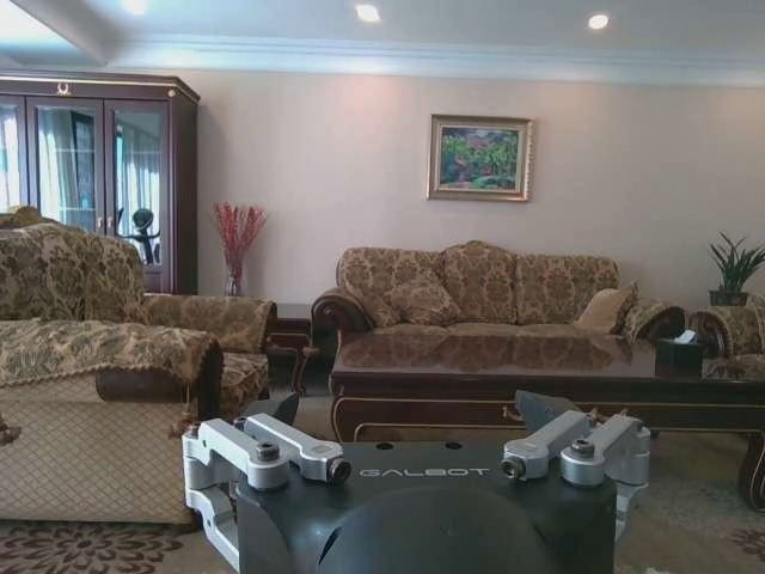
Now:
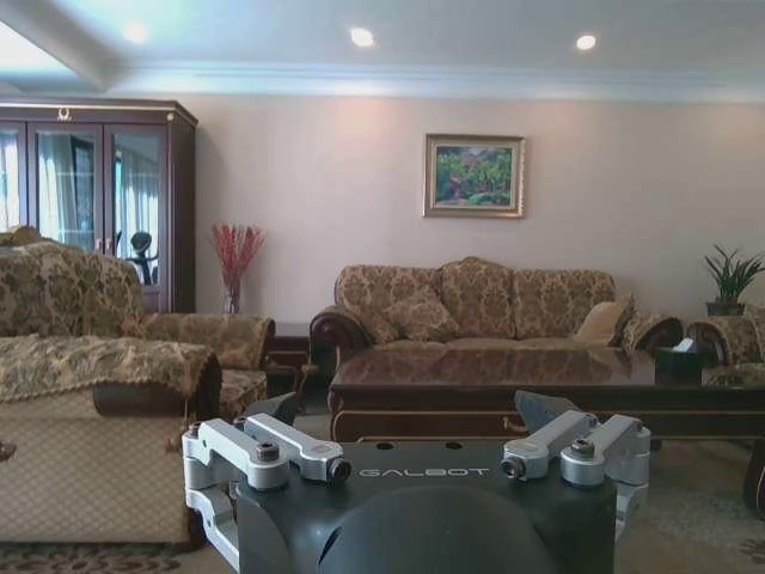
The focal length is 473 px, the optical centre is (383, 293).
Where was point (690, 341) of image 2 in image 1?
[692, 333]
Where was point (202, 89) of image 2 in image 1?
[203, 64]
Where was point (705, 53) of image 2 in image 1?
[722, 34]
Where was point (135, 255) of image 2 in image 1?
[137, 232]
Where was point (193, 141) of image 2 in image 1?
[194, 118]
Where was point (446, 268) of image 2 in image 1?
[449, 252]
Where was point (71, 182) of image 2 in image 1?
[71, 158]
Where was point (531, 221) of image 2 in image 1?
[536, 205]
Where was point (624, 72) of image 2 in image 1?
[636, 53]
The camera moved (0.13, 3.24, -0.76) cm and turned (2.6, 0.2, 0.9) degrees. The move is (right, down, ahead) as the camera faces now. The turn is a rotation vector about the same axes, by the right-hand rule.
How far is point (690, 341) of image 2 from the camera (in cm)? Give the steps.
Match in image 1: (692, 333)
Lens distortion: small
Corrected for the turn = (692, 333) rotated by (-2.6, -0.2, -0.9) degrees = (692, 350)
Disparity in y = 350 − 341 = 9 px, too small to triangulate
Depth by eye ≈ 187.5 cm
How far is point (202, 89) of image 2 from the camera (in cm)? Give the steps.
Match in image 1: (203, 64)
Lens distortion: small
Corrected for the turn = (203, 64) rotated by (-2.6, -0.2, -0.9) degrees = (201, 92)
Disparity in y = 92 − 89 = 3 px, too small to triangulate
Depth by eye ≈ 360.3 cm
